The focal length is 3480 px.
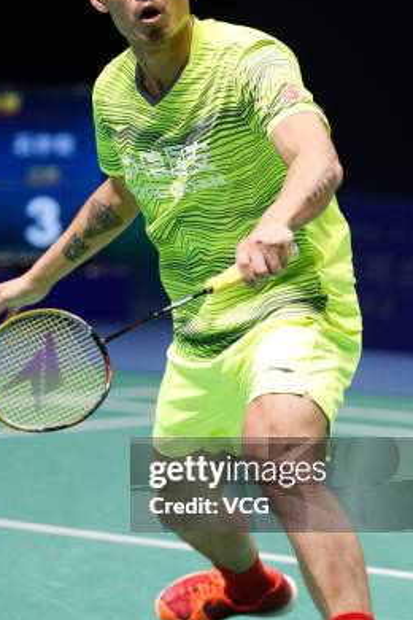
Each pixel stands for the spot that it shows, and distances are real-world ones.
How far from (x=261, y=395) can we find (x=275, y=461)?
224 millimetres

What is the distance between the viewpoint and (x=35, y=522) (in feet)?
37.9

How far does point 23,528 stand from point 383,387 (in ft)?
21.7

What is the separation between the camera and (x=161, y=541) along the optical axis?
1110 centimetres

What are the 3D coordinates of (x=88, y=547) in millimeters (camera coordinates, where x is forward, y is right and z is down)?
(10892, -370, 743)

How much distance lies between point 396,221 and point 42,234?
2.34 m

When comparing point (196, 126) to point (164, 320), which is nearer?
point (196, 126)

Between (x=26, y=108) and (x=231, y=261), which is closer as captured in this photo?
(x=231, y=261)

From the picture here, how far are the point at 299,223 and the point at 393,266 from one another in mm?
12757

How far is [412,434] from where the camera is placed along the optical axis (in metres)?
15.1

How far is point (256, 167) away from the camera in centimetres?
787

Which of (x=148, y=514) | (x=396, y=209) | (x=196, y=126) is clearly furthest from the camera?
(x=396, y=209)

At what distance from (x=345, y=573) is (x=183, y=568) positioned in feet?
10.4

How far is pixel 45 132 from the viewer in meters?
20.8

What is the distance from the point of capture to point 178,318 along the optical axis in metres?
8.37

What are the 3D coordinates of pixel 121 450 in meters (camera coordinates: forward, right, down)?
(14.18, -0.35, 0.57)

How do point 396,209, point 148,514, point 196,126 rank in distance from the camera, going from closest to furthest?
point 196,126, point 148,514, point 396,209

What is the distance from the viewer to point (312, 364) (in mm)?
7588

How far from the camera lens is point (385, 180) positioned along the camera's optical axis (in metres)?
25.2

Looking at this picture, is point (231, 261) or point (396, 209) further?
point (396, 209)

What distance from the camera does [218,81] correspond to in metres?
7.86

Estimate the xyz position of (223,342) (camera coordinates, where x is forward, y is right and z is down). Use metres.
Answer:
(8.08, 0.04, 0.08)

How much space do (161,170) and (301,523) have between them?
1.12m
